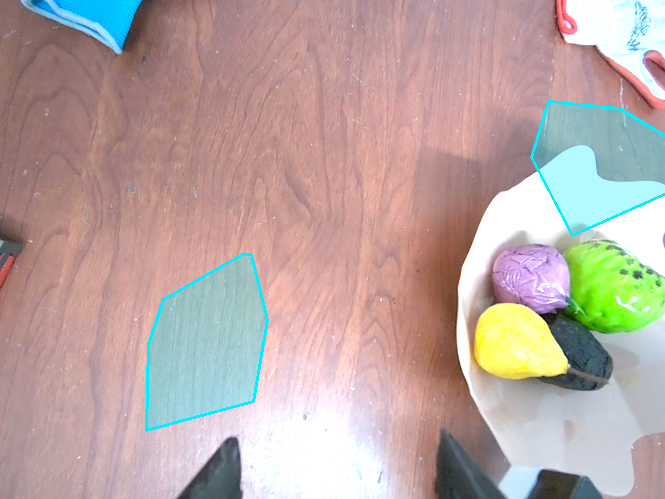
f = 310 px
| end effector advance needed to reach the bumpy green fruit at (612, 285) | 14.9 cm |
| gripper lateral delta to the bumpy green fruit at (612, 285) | 21.1 cm right |
